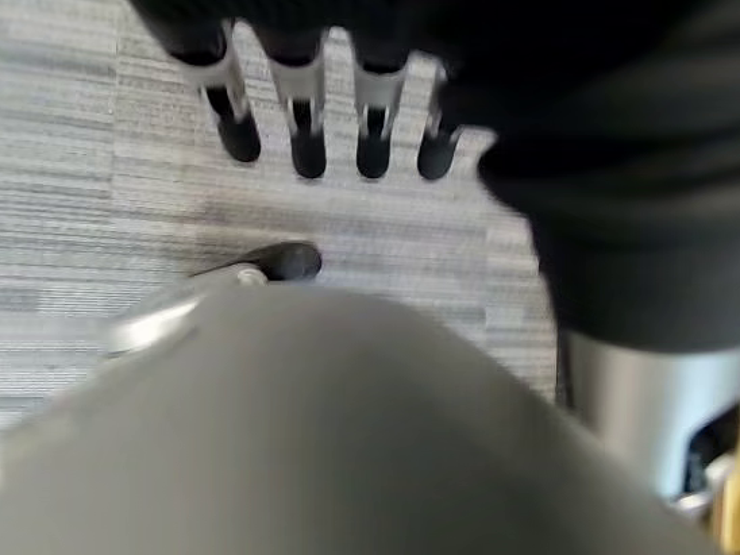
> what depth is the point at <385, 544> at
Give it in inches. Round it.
3 inches
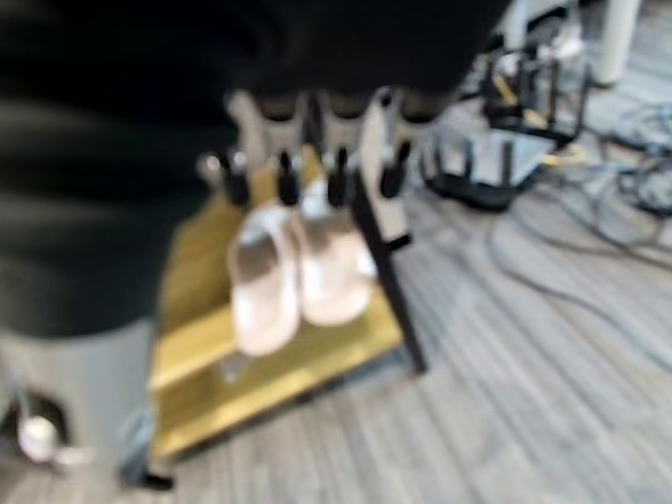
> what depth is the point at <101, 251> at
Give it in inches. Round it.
4 inches
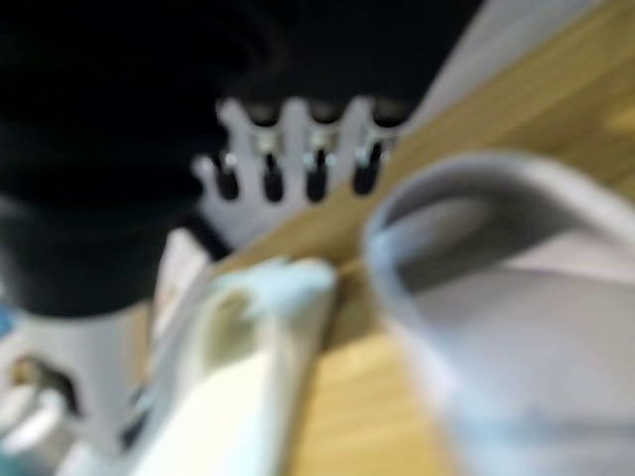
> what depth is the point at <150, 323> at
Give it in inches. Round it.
7 inches
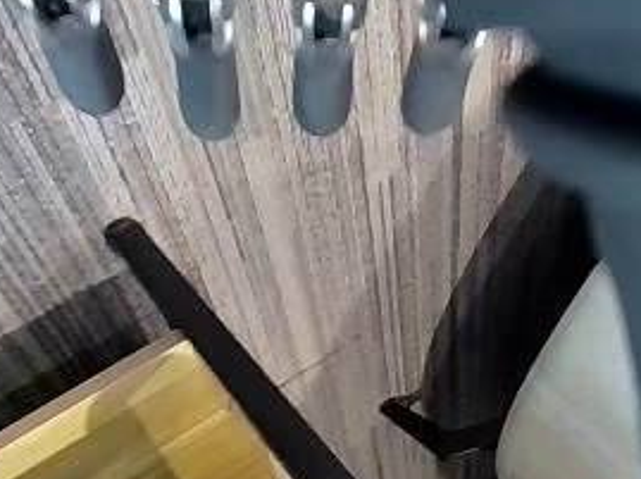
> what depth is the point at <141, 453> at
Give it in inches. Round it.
20 inches
